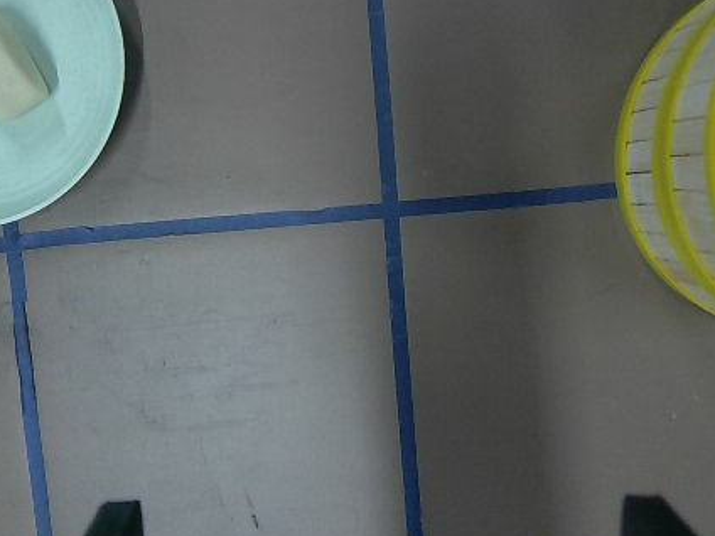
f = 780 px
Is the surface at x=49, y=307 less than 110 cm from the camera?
yes
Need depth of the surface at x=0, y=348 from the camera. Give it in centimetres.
49.3 cm
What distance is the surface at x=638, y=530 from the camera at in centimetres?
14.2 cm
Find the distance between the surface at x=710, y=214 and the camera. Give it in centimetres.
38.6 cm
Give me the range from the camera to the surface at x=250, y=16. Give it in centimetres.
47.4 cm
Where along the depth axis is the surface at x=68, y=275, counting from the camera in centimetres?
48.9 cm
